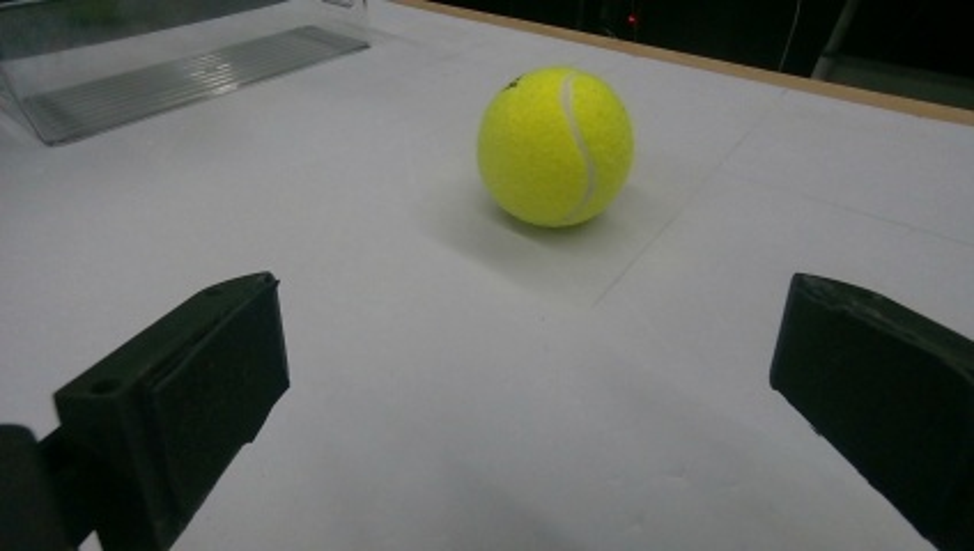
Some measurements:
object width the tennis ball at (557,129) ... 6 cm
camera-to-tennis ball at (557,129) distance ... 18 cm
